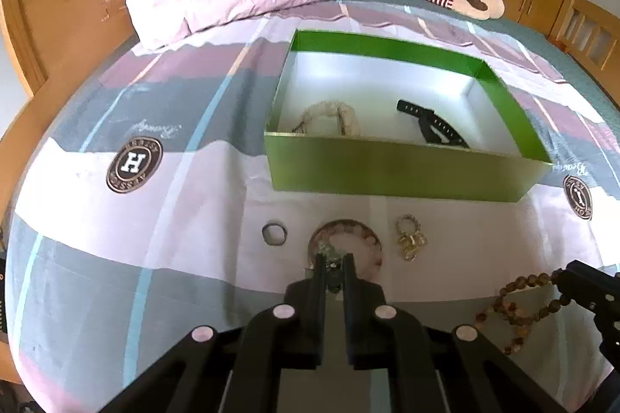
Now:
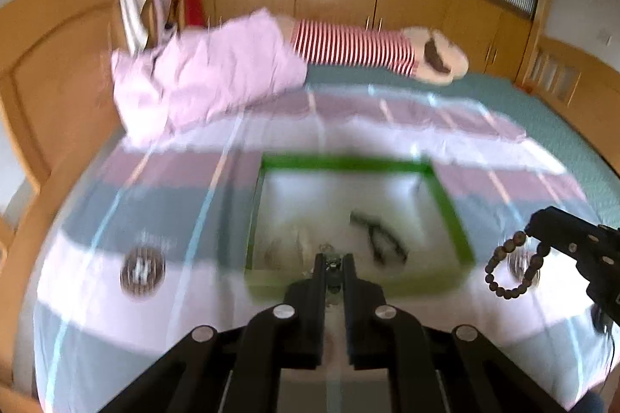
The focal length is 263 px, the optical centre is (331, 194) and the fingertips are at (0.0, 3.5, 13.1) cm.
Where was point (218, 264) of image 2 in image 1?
[229, 146]
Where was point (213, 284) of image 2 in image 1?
[221, 166]
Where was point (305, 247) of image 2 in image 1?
[347, 121]
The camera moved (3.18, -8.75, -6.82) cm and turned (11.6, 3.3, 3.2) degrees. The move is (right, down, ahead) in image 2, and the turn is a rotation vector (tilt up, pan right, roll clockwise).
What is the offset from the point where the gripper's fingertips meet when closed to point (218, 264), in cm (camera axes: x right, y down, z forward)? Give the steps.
Same point in image 1: (229, 146)
Lens distortion: too large to triangulate
Estimated depth ≈ 31.8 cm
Right of the camera ≈ -15.1 cm
Down from the camera ≈ 9.4 cm
From the fingertips = (right, down, depth) − fingertips = (-15.1, 9.4, 31.8) − (0.0, 3.5, 13.1) = (-15.1, 5.9, 18.7) cm
Is that point where the fingertips would close? no
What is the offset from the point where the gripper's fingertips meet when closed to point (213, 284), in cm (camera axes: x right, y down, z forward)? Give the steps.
Same point in image 1: (221, 166)
Lens distortion: too large to triangulate
Estimated depth ≈ 29.5 cm
Right of the camera ≈ -14.9 cm
Down from the camera ≈ 11.5 cm
From the fingertips = (right, down, depth) − fingertips = (-14.9, 11.5, 29.5) − (0.0, 3.5, 13.1) = (-14.9, 8.0, 16.4) cm
Is that point where the fingertips would close? no
